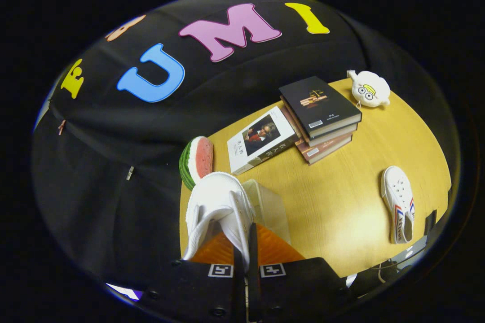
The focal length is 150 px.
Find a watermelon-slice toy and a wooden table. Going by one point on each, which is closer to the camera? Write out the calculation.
Watermelon-slice toy: at (197, 162), depth ≈ 51.4 cm
Wooden table: at (337, 197), depth ≈ 33.0 cm
Compare the depths: 33.0 < 51.4
Closer: wooden table
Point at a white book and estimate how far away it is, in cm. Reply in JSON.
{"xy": [261, 140], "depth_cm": 46.8}
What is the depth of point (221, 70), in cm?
48.6
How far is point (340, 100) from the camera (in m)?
0.308
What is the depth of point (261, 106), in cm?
68.4
